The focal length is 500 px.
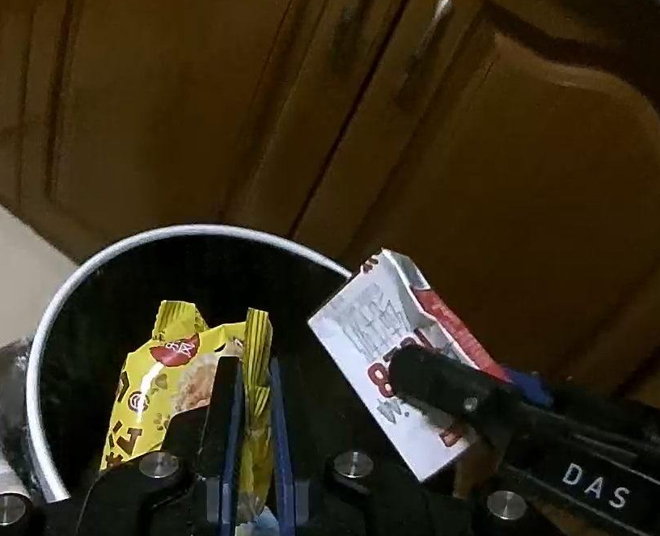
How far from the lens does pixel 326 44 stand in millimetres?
446

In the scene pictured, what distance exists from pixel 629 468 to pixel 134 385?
137 millimetres

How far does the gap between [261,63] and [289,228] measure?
195 millimetres

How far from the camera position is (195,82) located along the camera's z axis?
0.514 metres

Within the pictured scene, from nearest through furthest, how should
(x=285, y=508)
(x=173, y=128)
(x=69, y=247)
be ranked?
(x=285, y=508) < (x=173, y=128) < (x=69, y=247)

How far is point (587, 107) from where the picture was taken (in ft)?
1.321

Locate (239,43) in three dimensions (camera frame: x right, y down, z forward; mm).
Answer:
(-87, -231, 472)

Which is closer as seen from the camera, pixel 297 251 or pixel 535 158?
pixel 297 251

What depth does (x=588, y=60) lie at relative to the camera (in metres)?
0.379

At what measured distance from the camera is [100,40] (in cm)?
51.7

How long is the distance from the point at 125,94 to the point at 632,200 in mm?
586

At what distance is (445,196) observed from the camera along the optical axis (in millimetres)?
500

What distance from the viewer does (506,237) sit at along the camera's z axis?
0.500m

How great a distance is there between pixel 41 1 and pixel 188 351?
2.034 feet

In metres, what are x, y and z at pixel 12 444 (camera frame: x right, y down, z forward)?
(-0.123, 0.073, 0.161)

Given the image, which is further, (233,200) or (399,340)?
(233,200)

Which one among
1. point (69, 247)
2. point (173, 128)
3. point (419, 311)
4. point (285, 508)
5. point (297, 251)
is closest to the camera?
point (285, 508)

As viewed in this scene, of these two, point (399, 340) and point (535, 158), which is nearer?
point (399, 340)

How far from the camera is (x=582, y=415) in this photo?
188 mm

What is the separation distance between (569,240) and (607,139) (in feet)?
0.370

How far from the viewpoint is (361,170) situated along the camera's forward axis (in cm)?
51.3

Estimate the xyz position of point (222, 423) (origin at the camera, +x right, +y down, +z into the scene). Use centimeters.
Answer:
(-2.0, 3.1, 9.4)

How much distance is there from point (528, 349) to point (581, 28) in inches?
14.20
